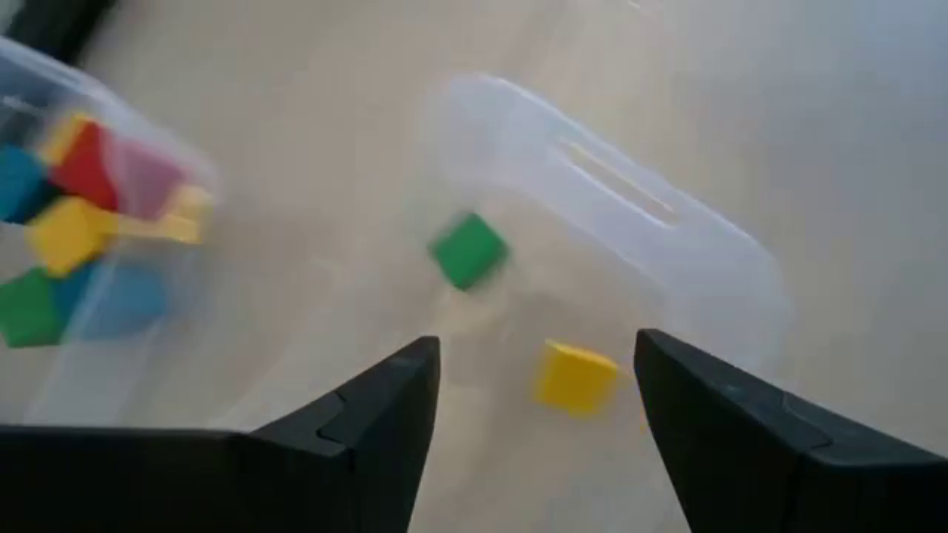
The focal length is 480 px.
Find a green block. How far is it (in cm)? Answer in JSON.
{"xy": [470, 250], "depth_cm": 22.2}
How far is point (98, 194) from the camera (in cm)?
19.2
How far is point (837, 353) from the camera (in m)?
0.222
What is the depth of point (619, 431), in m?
0.229
